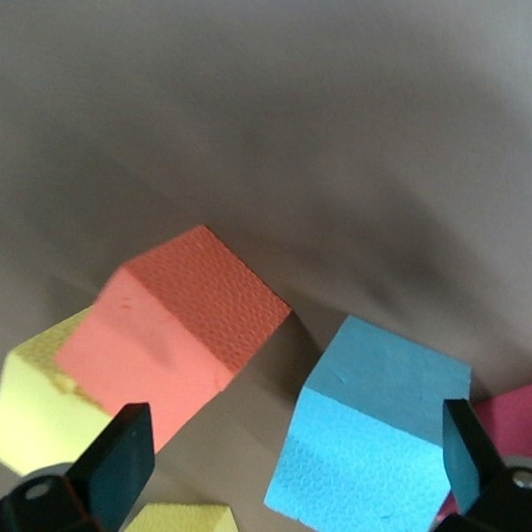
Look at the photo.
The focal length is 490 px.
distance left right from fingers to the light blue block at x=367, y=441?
right: 0.9 inches
